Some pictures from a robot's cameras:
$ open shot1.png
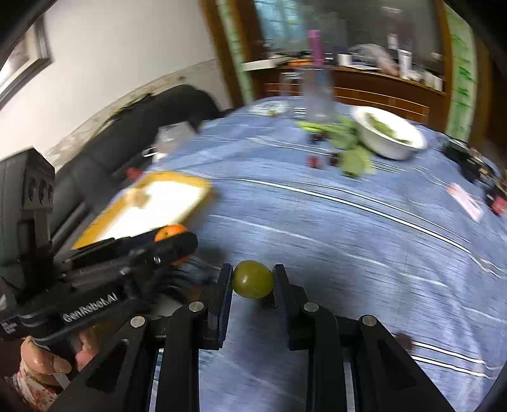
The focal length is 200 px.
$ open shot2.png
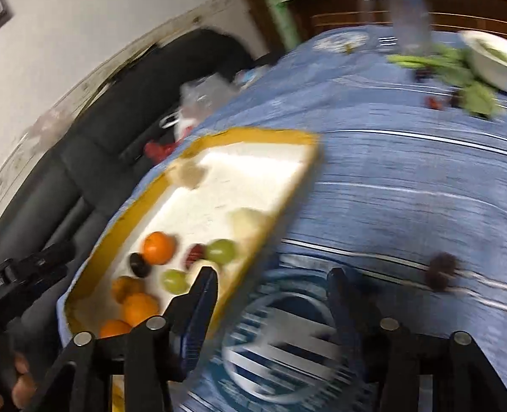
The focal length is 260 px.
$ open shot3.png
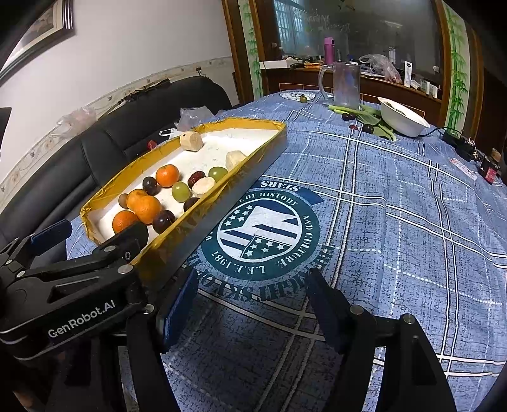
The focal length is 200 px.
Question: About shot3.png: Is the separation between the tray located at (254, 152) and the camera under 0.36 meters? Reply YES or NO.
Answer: YES

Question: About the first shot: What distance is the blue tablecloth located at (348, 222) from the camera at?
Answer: I'd say 0.218 meters.

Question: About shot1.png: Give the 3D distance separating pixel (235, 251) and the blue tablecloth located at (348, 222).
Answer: Estimated: 0.144 meters.

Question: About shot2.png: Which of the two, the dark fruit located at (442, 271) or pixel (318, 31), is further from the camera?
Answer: Farther: pixel (318, 31)

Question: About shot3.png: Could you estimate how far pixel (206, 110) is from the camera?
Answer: Approximately 0.807 meters.

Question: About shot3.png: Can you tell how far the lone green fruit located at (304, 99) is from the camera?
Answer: 0.516 meters from the camera.

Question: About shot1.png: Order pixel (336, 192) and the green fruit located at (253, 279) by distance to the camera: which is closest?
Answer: the green fruit located at (253, 279)

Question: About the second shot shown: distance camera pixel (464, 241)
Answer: About 0.150 meters.

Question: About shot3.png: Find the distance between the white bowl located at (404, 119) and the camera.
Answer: The depth is 0.283 meters.

